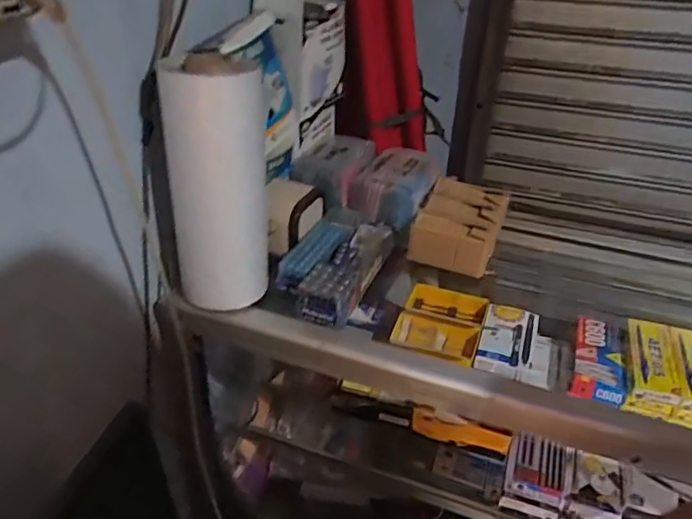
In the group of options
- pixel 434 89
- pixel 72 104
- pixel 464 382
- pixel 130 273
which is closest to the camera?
pixel 72 104

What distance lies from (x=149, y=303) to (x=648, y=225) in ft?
3.134

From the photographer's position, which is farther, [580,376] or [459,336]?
[459,336]

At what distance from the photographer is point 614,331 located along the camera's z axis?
836 mm

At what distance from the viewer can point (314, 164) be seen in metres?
0.745

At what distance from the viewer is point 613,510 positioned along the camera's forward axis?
2.177 feet

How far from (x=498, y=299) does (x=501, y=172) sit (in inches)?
11.66

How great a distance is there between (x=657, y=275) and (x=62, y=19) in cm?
115.5

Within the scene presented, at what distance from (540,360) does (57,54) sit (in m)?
0.728

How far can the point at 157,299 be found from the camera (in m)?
0.659

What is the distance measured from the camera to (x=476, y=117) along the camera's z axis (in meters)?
1.062

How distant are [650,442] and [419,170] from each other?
1.395ft

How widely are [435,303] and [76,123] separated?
61.7cm

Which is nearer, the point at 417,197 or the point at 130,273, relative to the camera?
the point at 130,273

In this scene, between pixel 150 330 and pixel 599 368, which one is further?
pixel 599 368

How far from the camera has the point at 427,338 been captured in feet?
2.899

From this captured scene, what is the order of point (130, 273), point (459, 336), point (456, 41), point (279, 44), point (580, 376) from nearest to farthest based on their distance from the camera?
1. point (130, 273)
2. point (279, 44)
3. point (580, 376)
4. point (459, 336)
5. point (456, 41)

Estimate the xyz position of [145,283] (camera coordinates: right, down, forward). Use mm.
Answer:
(-232, 28, 648)

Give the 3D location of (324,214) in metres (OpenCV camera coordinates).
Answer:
(-0.028, -0.061, 0.753)

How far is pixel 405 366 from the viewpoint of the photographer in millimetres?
571

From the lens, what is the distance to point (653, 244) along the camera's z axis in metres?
1.125

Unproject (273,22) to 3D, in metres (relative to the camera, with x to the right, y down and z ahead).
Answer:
(-0.088, -0.290, 0.685)

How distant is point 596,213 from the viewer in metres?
1.129
